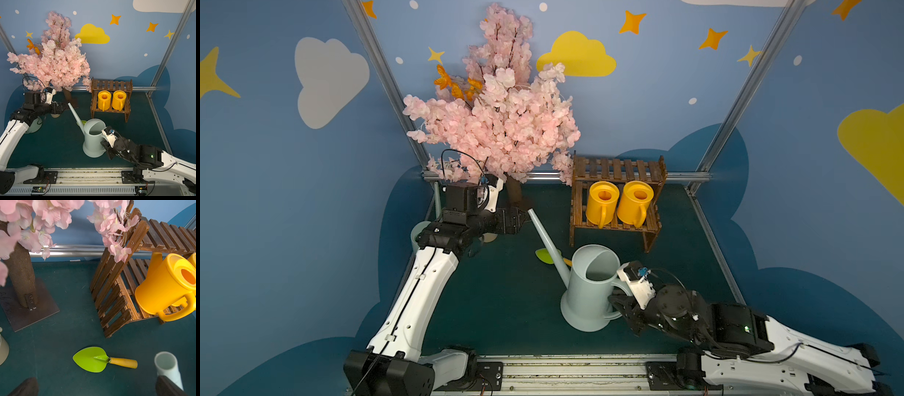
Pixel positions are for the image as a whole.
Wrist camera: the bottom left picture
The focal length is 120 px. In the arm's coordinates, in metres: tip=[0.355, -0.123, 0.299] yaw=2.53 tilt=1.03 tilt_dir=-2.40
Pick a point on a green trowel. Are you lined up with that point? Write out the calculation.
Green trowel: pixel (91, 360)
Where the gripper would land, going straight down: (61, 379)
Gap right in the image ≈ 0.075 m
Gap up in the image ≈ 0.046 m
Image right, in the arm's axes = (cos(yaw), sin(yaw)) = (cos(2.53), sin(2.53)) = (-0.819, 0.574)
Image up, in the arm's axes = (-sin(yaw), cos(yaw)) = (-0.574, -0.819)
Move = gap right · image right + gap up · image up = 0.075 · (-0.819, 0.574) + 0.046 · (-0.574, -0.819) = (-0.088, 0.005) m
Target = tip + move = (0.355, -0.123) + (-0.088, 0.005) = (0.267, -0.118) m
Length of the move = √((-0.088)² + 0.005²) = 0.088 m
Lined up (within 0.02 m)? 0.088 ≥ 0.02, so no
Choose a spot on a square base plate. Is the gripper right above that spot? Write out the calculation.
Square base plate: pixel (37, 311)
Where the gripper would land, going straight down: (61, 379)
Gap right in the image ≈ -0.096 m
Gap up in the image ≈ 0.173 m
Image right, in the arm's axes = (cos(yaw), sin(yaw)) = (cos(2.53), sin(2.53)) = (-0.819, 0.574)
Image up, in the arm's axes = (-sin(yaw), cos(yaw)) = (-0.574, -0.819)
Move = gap right · image right + gap up · image up = -0.096 · (-0.819, 0.574) + 0.173 · (-0.574, -0.819) = (-0.021, -0.197) m
Target = tip + move = (0.355, -0.123) + (-0.021, -0.197) = (0.334, -0.320) m
Length of the move = √((-0.021)² + (-0.197)²) = 0.198 m
Lined up (within 0.02 m)? 0.198 ≥ 0.02, so no
